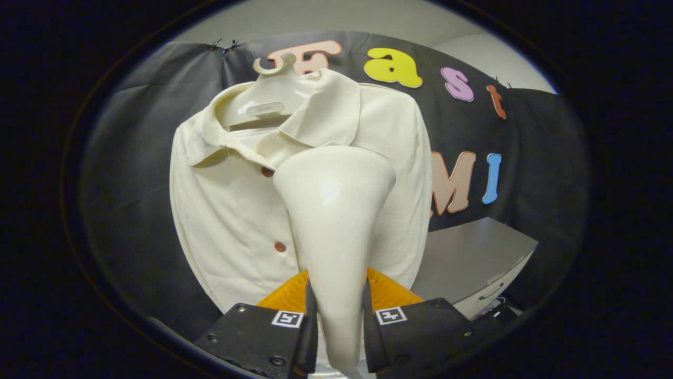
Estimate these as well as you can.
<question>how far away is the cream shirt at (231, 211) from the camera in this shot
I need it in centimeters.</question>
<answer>17</answer>
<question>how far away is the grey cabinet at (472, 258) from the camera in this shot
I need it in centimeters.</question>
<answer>31</answer>
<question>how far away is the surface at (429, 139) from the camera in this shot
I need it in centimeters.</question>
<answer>55</answer>
